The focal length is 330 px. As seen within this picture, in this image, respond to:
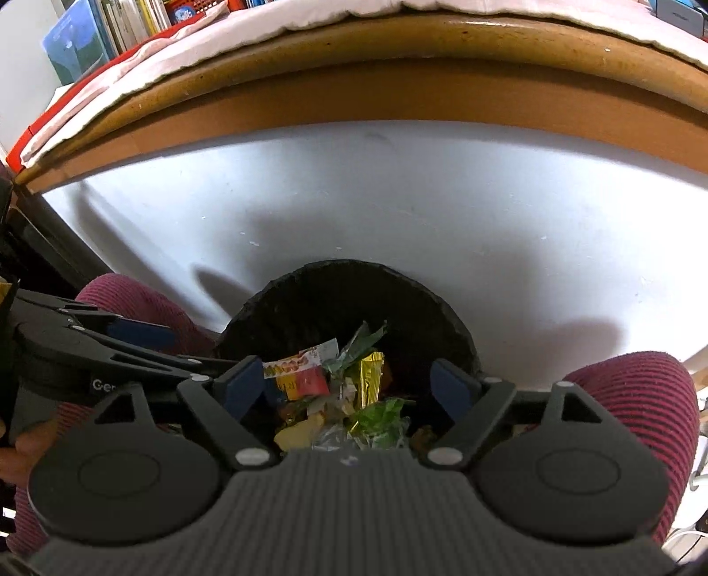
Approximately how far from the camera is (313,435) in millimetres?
360

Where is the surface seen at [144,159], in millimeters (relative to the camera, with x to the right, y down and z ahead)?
(-236, -141, 307)

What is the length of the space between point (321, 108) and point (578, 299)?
0.949ft

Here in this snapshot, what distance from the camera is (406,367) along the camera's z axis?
1.304 feet

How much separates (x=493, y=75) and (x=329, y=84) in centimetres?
9.0

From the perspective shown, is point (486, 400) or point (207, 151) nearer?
point (486, 400)

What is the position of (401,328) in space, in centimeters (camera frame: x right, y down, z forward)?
(6.0, 5.3, 37.9)

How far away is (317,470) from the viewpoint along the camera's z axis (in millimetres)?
52

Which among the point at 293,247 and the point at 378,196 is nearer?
the point at 378,196

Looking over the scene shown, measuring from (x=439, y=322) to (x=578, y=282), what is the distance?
0.14 meters

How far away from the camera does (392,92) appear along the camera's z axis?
0.16 metres

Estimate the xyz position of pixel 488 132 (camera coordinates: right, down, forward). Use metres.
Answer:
(0.090, -0.097, 0.185)

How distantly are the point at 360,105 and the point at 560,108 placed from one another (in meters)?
0.11

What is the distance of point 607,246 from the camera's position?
21.1 cm

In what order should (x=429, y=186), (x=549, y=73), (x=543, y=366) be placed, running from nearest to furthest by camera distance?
(x=549, y=73) → (x=429, y=186) → (x=543, y=366)

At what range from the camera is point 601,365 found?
0.610ft

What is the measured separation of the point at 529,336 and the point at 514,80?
30.9cm

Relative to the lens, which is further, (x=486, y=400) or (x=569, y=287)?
(x=569, y=287)

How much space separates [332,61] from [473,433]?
0.17 meters

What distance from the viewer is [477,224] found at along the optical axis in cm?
25.3

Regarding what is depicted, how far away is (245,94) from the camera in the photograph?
0.18m

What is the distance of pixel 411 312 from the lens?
13.76 inches

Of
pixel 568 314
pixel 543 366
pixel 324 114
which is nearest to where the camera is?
pixel 324 114
